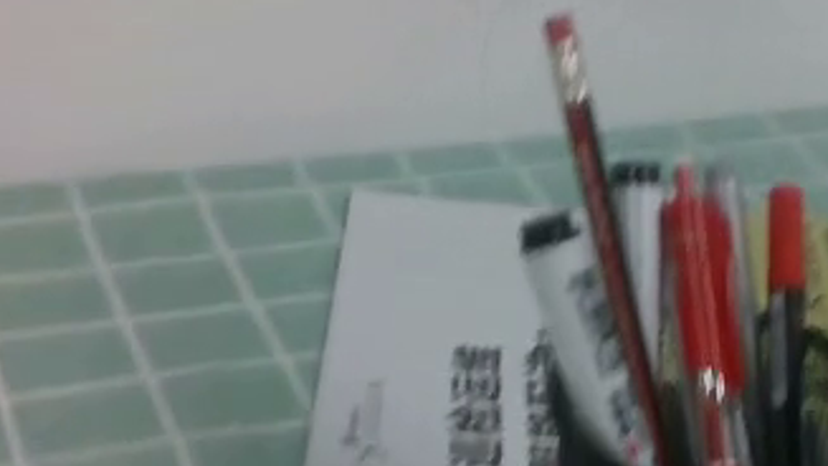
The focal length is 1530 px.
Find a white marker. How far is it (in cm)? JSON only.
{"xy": [560, 257], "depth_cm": 34.7}
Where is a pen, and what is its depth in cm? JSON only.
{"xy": [786, 403], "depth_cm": 37.3}
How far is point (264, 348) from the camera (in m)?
0.568
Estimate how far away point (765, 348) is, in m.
0.377
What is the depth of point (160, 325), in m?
0.573
